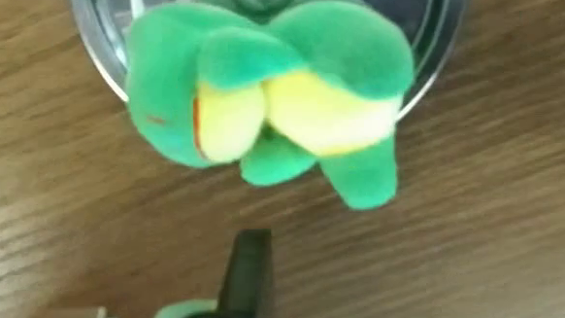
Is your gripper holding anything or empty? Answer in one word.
Empty
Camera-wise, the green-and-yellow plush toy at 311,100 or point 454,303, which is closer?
the green-and-yellow plush toy at 311,100
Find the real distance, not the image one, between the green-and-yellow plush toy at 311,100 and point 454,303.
8.8 cm
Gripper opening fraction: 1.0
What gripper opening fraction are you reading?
It reads 1.0.
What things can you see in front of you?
I can see a green and yellow plush toy, a clear round container, a wooden surface and part of a dark gripper.
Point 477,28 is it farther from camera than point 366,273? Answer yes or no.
no
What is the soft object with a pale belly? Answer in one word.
Toy
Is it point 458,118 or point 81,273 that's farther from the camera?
point 81,273
